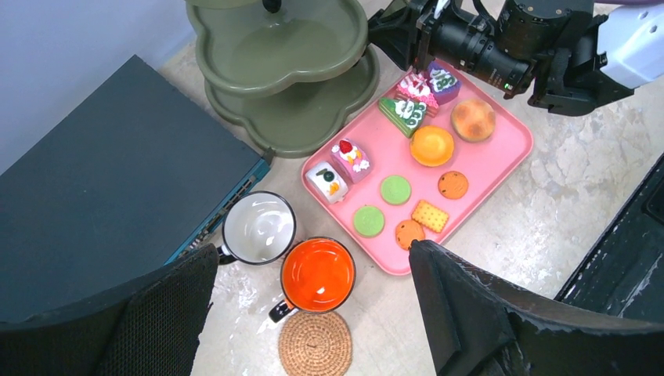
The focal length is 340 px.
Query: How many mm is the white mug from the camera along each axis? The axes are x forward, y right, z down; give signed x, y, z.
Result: (409, -91, 49)
